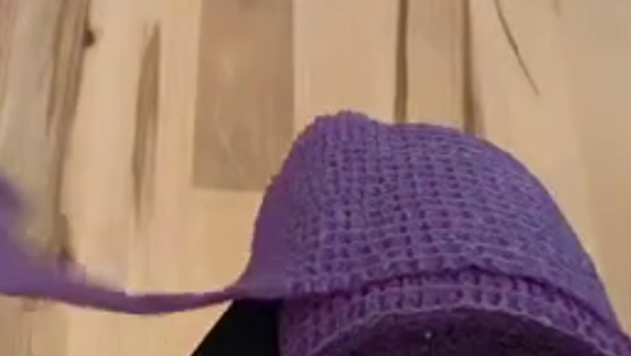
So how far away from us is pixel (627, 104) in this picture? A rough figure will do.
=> approximately 0.40 metres
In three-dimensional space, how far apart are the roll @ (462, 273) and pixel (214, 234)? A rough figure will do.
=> approximately 0.25 metres
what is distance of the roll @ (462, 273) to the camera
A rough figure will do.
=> approximately 0.09 metres
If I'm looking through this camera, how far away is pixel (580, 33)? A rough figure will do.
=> approximately 0.41 metres
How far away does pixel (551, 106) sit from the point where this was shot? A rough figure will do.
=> approximately 0.39 metres
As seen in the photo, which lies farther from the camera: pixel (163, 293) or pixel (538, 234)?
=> pixel (163, 293)
